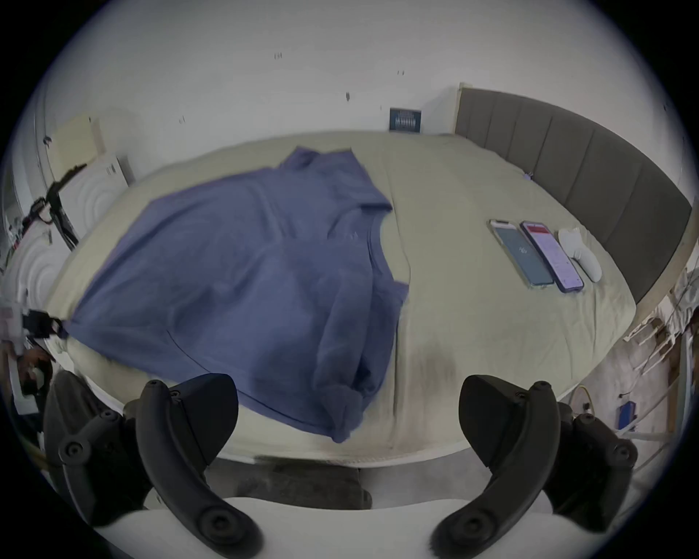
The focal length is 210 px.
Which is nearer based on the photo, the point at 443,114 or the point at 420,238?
the point at 420,238

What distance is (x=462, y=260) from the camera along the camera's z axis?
9.24 inches

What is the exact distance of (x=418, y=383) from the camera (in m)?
0.149

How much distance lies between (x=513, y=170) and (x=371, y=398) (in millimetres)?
691

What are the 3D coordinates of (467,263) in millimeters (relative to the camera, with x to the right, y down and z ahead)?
(147, -21, 231)

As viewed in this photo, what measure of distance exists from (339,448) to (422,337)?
0.116m

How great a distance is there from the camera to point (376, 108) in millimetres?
857

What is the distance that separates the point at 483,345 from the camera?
16.4 centimetres

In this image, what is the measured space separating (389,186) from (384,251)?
18.1cm

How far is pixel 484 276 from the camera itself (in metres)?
0.217

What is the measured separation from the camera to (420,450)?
0.115 metres

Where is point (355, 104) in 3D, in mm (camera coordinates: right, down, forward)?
(33, -922, 835)

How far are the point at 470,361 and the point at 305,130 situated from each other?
1206 mm

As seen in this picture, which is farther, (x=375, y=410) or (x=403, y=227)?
(x=403, y=227)

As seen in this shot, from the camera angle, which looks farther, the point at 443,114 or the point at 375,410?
the point at 443,114

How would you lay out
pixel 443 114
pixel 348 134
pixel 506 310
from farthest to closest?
1. pixel 443 114
2. pixel 348 134
3. pixel 506 310

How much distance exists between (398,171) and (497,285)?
316 millimetres

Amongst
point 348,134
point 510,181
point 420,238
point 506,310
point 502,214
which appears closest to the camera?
point 506,310

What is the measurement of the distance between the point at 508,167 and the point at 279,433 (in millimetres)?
773

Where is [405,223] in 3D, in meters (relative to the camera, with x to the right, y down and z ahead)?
(0.079, -0.081, 0.281)

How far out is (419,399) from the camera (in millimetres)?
141

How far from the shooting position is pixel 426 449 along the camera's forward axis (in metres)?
0.115

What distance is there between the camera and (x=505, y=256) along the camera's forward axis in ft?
0.780
